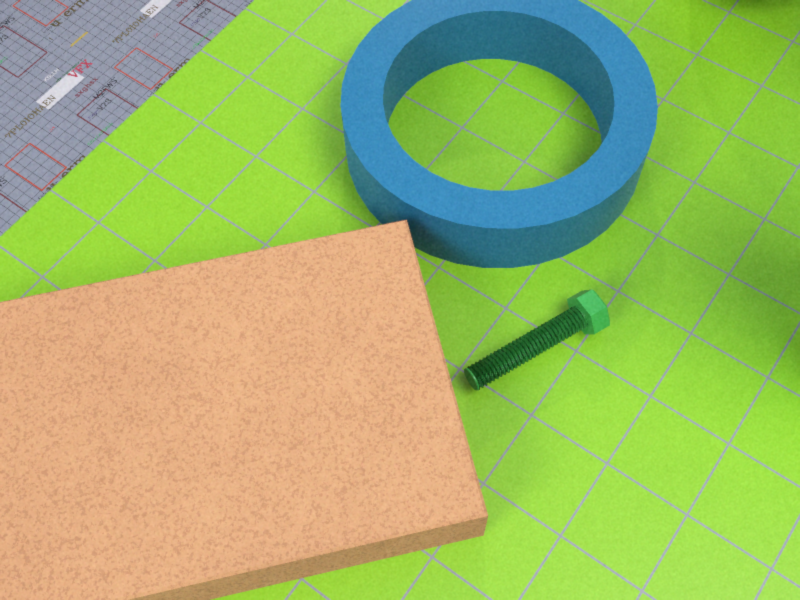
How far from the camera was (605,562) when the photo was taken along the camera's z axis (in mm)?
262

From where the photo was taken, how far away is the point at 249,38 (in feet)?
1.170

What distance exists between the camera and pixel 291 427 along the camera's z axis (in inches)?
10.19

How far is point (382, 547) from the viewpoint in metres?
0.251

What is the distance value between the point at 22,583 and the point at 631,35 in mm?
275

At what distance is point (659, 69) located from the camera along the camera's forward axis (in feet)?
1.133

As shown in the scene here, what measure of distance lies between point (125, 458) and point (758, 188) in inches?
8.72

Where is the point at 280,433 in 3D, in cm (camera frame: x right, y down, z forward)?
(-3.3, 3.7, 25.8)

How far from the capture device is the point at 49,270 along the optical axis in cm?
31.0

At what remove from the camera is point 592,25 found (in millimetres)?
324

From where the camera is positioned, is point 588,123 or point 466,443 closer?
point 466,443

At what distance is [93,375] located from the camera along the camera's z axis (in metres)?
0.267

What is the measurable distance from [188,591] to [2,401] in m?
0.076

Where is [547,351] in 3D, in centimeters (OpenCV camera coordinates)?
(4.6, 1.6, 29.2)

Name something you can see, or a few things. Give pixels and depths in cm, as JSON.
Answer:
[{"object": "bolt", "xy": [542, 338], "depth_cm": 28.4}]

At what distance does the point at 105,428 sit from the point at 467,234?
0.120 meters

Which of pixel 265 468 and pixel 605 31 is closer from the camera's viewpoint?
pixel 265 468

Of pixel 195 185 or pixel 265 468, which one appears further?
pixel 195 185
